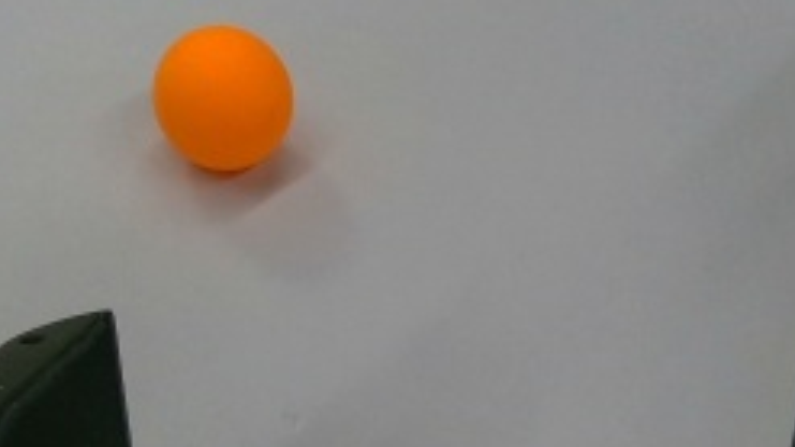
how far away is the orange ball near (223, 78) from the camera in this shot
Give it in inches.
Approximately 7 inches.
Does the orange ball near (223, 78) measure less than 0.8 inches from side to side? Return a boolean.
False
